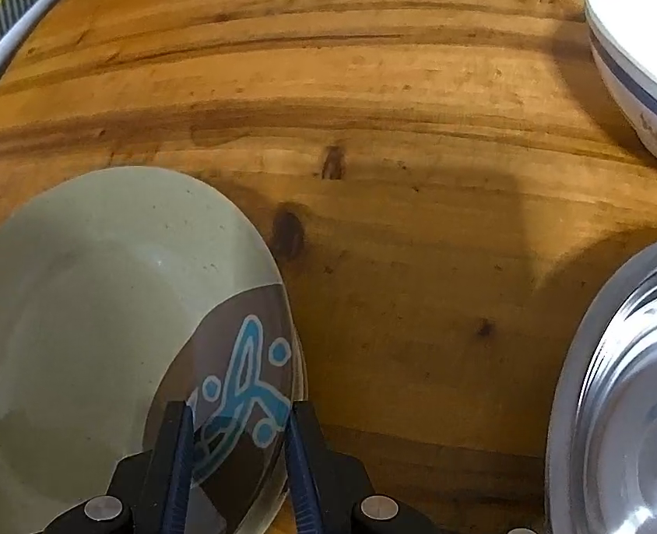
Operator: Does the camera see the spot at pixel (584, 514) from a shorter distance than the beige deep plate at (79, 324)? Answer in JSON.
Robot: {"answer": true}
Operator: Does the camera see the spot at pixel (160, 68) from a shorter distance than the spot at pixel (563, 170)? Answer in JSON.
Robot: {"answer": false}
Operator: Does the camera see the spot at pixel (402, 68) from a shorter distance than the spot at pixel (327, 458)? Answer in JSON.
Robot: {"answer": false}
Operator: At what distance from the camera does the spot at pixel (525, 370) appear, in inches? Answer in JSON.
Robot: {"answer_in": 6.0}
